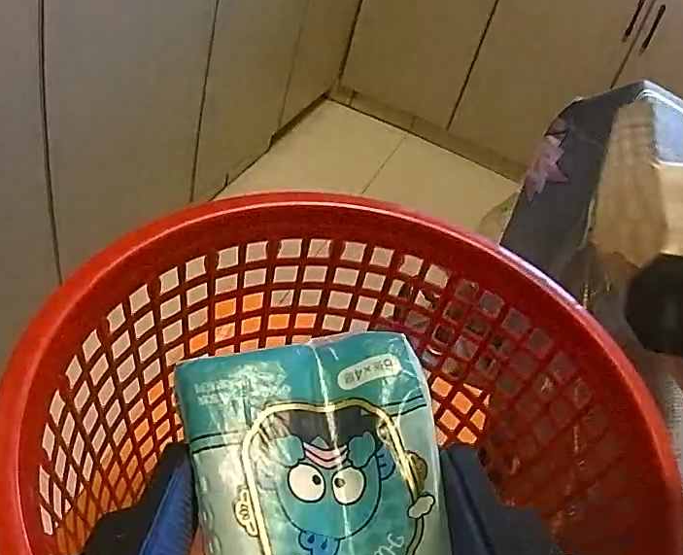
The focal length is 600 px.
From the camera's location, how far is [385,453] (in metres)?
0.113

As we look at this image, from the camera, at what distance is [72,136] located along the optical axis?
717 mm

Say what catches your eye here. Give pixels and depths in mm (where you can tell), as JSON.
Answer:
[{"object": "red basket", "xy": [91, 337]}, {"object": "teal tissue pack", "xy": [324, 532], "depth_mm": 102}]

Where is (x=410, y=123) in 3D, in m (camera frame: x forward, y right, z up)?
(1.714, 0.204, 0.452)

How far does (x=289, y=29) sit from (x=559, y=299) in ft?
3.809

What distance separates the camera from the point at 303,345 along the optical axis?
0.410ft

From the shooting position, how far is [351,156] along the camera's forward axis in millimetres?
1563

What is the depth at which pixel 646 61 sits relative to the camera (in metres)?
1.318

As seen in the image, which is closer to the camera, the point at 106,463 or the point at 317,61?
the point at 106,463

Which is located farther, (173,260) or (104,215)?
(104,215)

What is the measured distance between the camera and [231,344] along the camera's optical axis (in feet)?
0.795

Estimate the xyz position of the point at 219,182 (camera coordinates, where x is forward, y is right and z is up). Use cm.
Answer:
(128.8, -26.9, 21.1)

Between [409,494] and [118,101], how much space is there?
0.799 metres

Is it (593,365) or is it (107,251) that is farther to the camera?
(593,365)

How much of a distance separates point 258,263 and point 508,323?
99mm

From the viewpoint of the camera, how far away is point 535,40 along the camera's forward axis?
1.415 m

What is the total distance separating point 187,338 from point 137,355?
0.083 ft

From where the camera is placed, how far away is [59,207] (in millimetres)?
763
